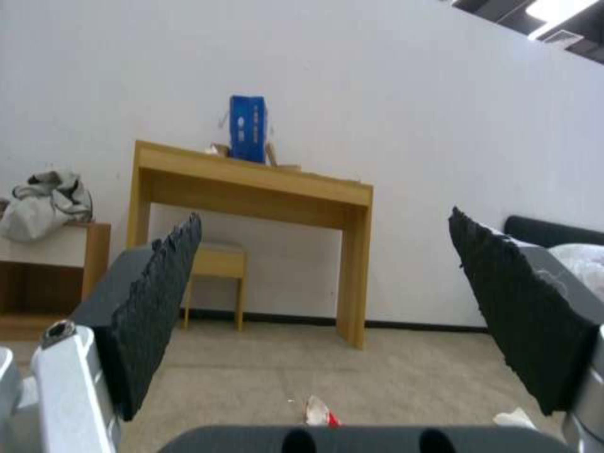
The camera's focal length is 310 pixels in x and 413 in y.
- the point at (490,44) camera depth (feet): 9
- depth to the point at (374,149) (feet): 8
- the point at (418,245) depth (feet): 8
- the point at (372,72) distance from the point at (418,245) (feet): 4
